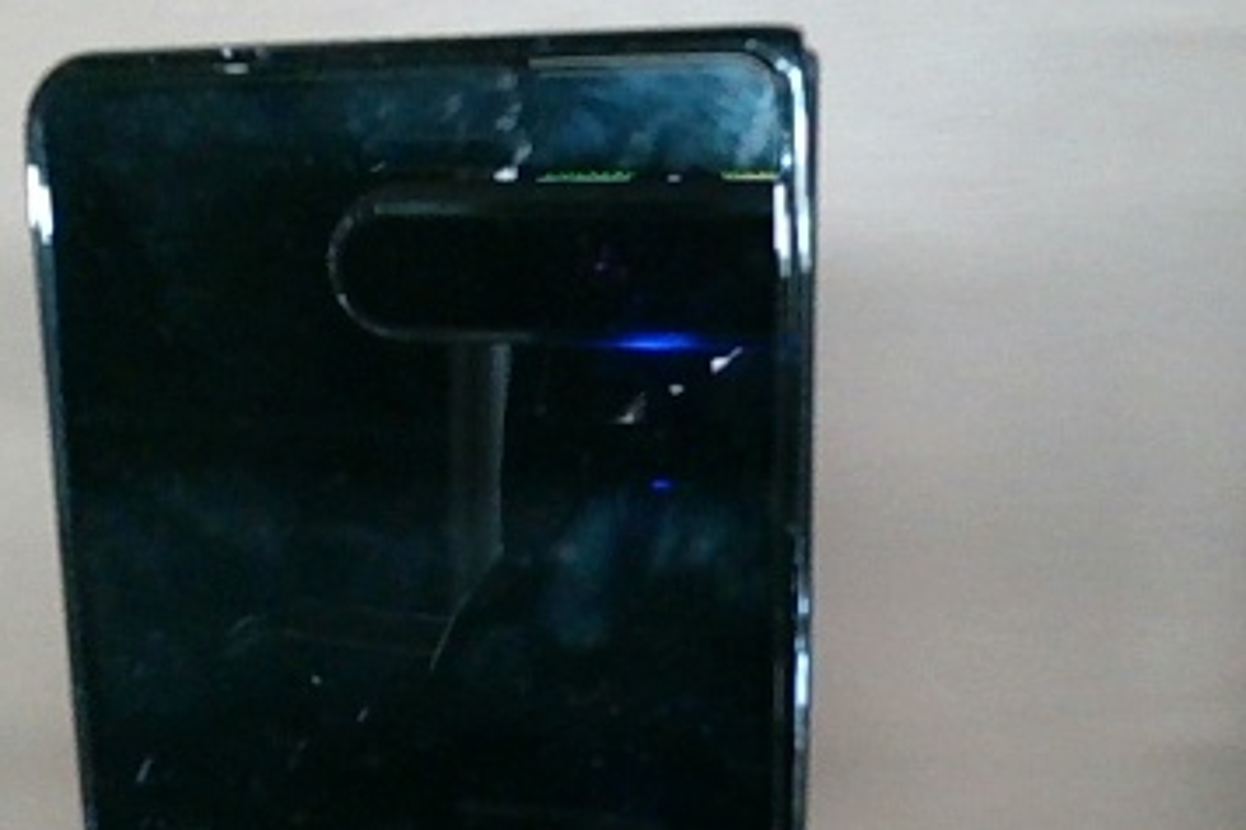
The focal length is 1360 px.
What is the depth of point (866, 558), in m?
0.288
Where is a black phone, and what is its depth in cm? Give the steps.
Location: (425, 327)
Edges: (75, 692), (806, 682)
Apparent span = √((806 − 75)² + (692 − 682)²) = 731 px
True span ≈ 6.8 cm
Depth = focal length × true span / apparent span = 1360 × 6.8 / 731 = 12.7 cm
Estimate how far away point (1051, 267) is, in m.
0.274
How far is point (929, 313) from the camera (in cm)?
27.6
